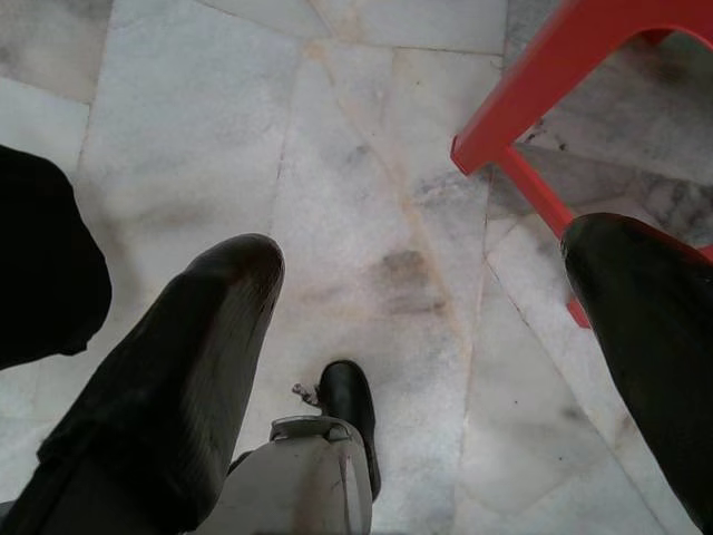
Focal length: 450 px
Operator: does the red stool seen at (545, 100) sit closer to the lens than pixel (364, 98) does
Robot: Yes
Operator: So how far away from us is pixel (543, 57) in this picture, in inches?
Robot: 14.9 inches from the camera.
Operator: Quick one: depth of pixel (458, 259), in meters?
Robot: It's 0.636 meters away.
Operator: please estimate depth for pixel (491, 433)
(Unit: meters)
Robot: Its depth is about 0.603 meters.
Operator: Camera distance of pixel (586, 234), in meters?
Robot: 0.093 meters, roughly.
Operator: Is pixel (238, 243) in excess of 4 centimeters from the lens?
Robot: Yes
